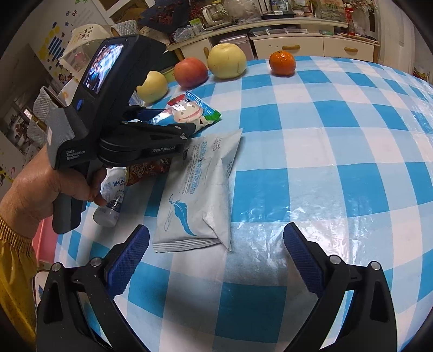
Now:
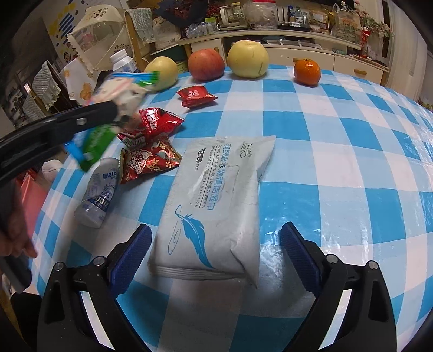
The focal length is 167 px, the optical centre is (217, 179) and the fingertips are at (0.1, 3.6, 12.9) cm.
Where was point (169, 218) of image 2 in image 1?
[164, 206]
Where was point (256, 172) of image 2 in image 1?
[222, 160]
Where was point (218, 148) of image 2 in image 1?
[198, 146]
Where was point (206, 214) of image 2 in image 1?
[189, 197]
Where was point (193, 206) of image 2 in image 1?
[181, 193]
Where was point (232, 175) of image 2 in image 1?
[206, 166]
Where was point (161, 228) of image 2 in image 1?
[160, 214]
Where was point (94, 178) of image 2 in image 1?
[107, 187]
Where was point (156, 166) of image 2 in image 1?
[152, 171]
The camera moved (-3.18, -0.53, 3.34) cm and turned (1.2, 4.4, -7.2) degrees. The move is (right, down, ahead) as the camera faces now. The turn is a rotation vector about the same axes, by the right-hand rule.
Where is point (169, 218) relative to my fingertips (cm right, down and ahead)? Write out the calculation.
In image 1: (164, 206)
Lens distortion: small
Corrected for the turn = (164, 206) rotated by (-1.2, -4.4, 7.2) degrees = (146, 203)
Disparity in x = 146 − 169 = -23 px
Pixels from centre = 146 − 217 = -71 px
Depth = (focal length × move right − pixels from centre × move ahead) / disparity = (167 × (-3.18) − (-71) × 3.34) / (-23) = (-531.06 − (-237.14)) / (-23) = -293.92 / (-23) = 12.8 cm
Right of the camera ≈ -3.9 cm
Down from the camera ≈ 3.2 cm
From the fingertips = (right, down, depth) − fingertips = (-3.9, 3.2, 12.8) − (0.1, 3.6, 12.9) = (-4.0, -0.4, -0.1) cm
Is that point where the fingertips would close? maybe
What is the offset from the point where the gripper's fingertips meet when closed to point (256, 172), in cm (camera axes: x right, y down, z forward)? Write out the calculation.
In image 1: (222, 160)
Lens distortion: small
Corrected for the turn = (222, 160) rotated by (-1.2, -4.4, 7.2) degrees = (211, 163)
Disparity in x = 211 − 256 = -45 px
Pixels from centre = 211 − 217 = -6 px
Depth = (focal length × move right − pixels from centre × move ahead) / disparity = (167 × (-3.18) − (-6) × 3.34) / (-45) = (-531.06 − (-20.04)) / (-45) = -511.02 / (-45) = 11.4 cm
Right of the camera = (x − centre x) × depth / focal length = (256 − 217) × 11.4 / 167 = 2.7 cm
Down from the camera = (y − centre y) × depth / focal length = (172 − 179) × 11.4 / 167 = -0.5 cm
From the fingertips = (right, down, depth) − fingertips = (2.7, -0.5, 11.4) − (0.1, 3.6, 12.9) = (2.6, -4.1, -1.5) cm
Is that point where the fingertips would close? no
